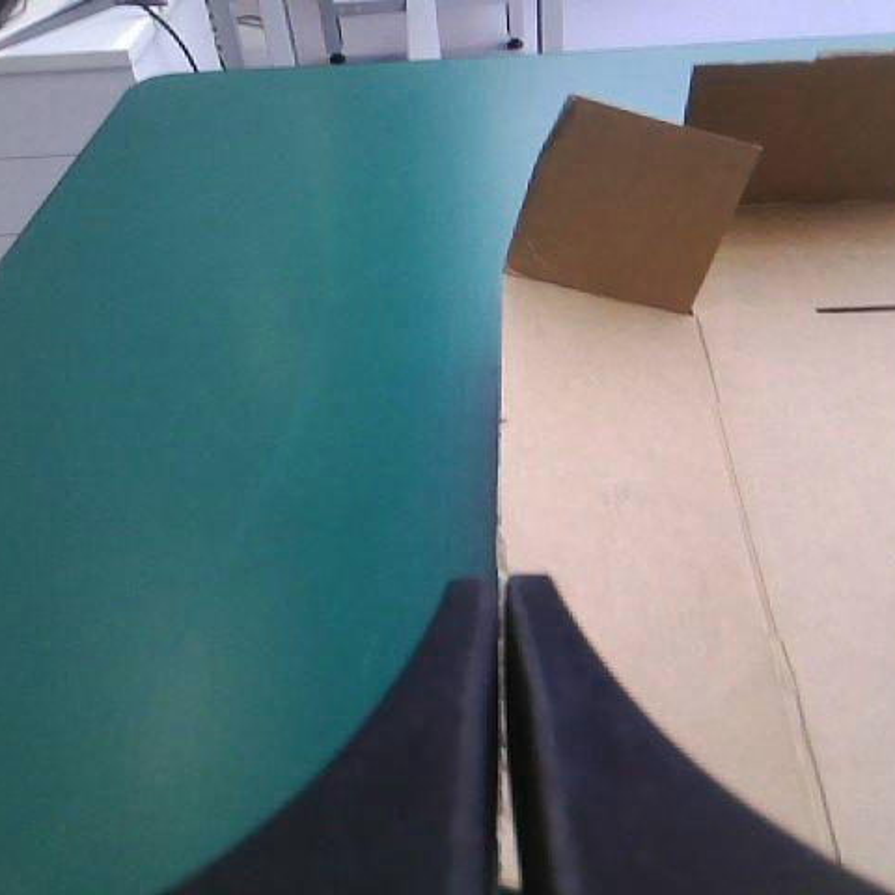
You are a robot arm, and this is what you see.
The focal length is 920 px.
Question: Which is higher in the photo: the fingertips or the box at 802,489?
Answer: The box at 802,489.

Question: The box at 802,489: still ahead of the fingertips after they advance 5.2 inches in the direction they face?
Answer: Yep.

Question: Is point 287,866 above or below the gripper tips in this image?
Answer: Below.

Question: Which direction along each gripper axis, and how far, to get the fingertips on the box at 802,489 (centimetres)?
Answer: 12.5 to the right; 9.2 down; 23.1 forward

